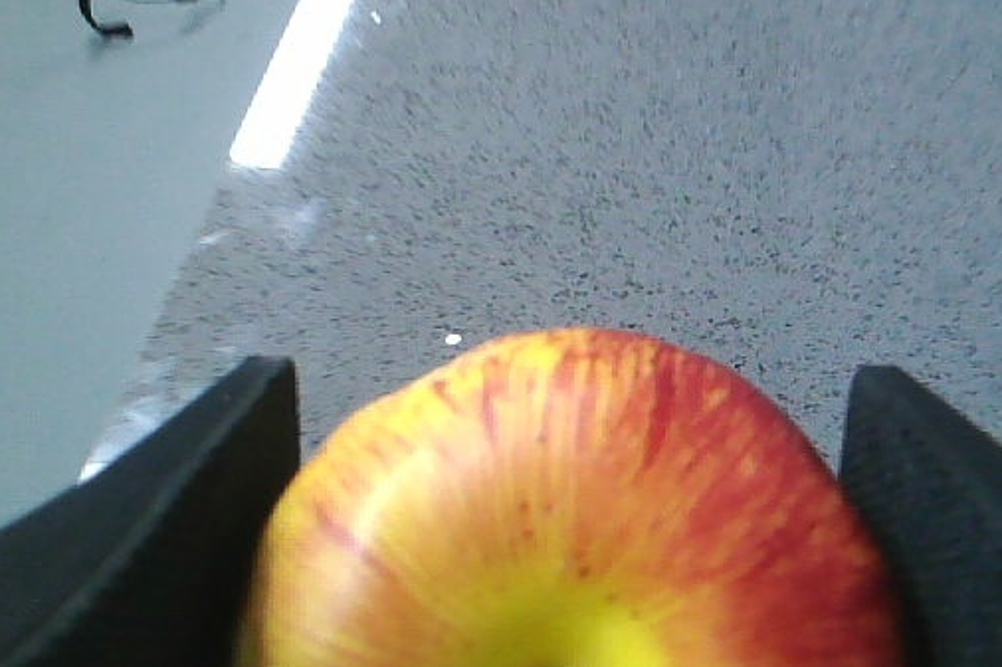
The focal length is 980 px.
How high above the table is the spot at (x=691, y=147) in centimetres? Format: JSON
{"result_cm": 0.0}
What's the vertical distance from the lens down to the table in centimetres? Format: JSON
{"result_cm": 38.6}
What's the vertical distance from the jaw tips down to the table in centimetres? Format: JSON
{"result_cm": 27.2}
